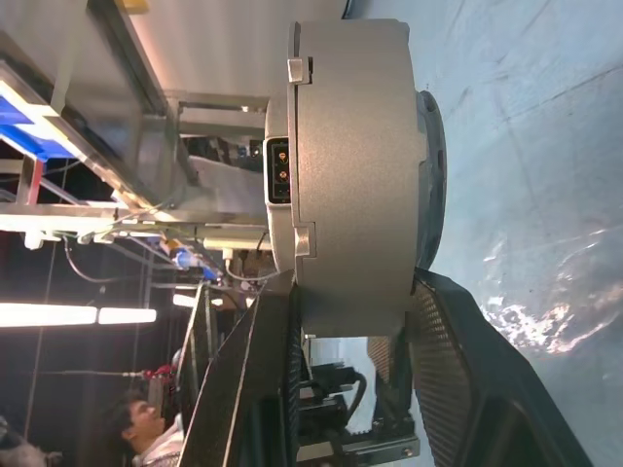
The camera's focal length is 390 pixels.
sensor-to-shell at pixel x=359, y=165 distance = 8.0 cm
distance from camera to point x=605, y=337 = 15.0 cm
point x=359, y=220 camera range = 8.1 cm
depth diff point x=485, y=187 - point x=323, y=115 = 16.0 cm
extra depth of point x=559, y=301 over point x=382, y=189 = 9.5 cm
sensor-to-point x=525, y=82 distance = 21.7 cm
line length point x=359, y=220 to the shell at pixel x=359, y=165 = 1.1 cm
